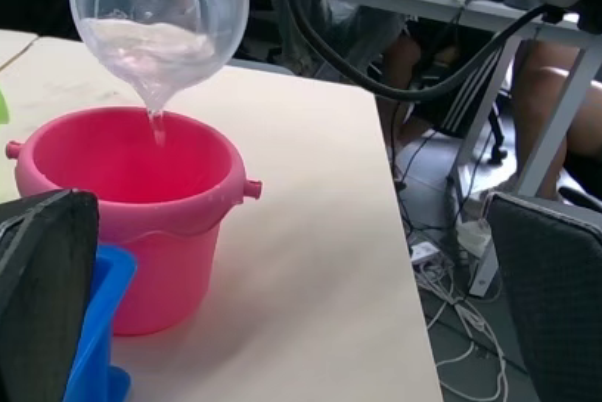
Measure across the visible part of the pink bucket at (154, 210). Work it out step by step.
Physical size ≈ 11.8 cm
Edges: (87, 110), (207, 287)
Apparent size = √((207 − 87)² + (287 − 110)²) = 214 px
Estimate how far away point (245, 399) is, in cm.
29.5
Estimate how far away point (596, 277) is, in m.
0.070
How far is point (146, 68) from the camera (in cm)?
31.0
